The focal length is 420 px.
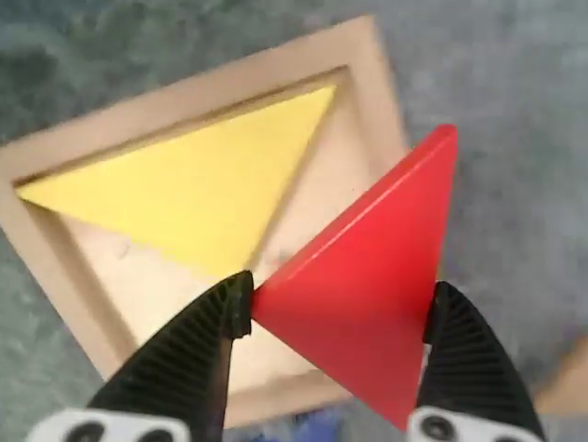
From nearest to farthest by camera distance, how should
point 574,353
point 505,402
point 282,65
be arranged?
1. point 505,402
2. point 282,65
3. point 574,353

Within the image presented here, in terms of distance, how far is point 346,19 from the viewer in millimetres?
119

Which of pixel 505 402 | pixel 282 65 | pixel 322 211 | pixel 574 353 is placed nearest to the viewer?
pixel 505 402

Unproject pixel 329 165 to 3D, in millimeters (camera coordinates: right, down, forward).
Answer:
(11, -17, 132)

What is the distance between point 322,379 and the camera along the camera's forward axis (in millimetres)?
165

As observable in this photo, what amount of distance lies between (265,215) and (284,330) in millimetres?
37

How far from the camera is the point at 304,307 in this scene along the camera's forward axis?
0.360ft

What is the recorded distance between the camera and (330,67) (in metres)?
0.12

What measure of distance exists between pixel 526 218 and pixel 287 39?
0.334 ft

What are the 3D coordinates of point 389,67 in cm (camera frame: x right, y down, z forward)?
(2.9, -4.6, 12.6)

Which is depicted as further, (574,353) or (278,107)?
(574,353)

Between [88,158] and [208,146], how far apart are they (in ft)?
0.12

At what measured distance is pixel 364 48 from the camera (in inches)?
4.50

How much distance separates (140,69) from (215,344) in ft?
0.26

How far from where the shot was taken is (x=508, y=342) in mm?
173

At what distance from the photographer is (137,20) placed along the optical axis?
117 mm

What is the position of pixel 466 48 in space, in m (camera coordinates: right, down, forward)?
(0.051, -0.051, 0.126)

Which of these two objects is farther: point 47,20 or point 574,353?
point 574,353

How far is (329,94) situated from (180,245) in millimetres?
64

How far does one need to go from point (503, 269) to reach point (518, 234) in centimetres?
1.4

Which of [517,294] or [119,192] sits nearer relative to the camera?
[119,192]

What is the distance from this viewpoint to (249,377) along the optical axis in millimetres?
165

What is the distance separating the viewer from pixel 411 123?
134mm
